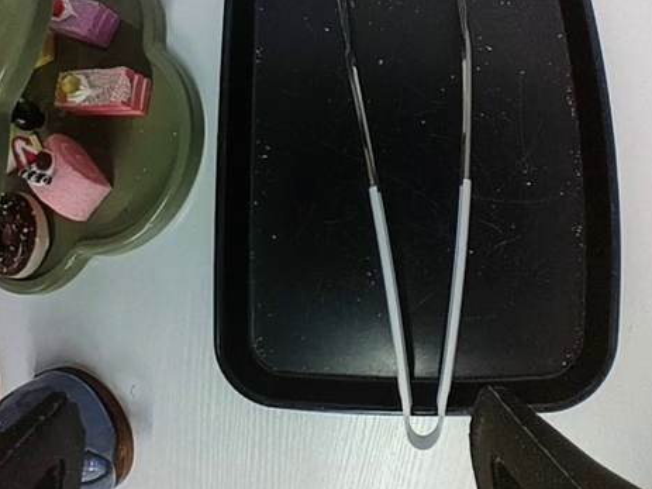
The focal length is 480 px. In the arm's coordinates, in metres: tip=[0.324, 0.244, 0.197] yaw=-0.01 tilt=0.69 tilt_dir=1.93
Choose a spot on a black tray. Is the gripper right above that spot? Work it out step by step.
Black tray: at (300, 310)
Where the gripper would land: (372, 316)
Error right in the image: about -0.045 m
Error up in the image: about 0.005 m
Image right, in the arm's axes = (cos(yaw), sin(yaw)) = (cos(-0.01), sin(-0.01)) = (1.000, -0.010)
Image up, in the arm's axes = (-sin(yaw), cos(yaw)) = (0.010, 1.000)
Move = error right * image right + error up * image up = -0.045 * (1.000, -0.010) + 0.005 * (0.010, 1.000) = (-0.045, 0.005) m
New position = tip + move = (0.324, 0.244) + (-0.045, 0.005) = (0.279, 0.249) m
Distance to move = sqrt((-0.045)^2 + 0.005^2) = 0.045 m
Lined up (within 0.02 m)? 0.045 >= 0.02, so no
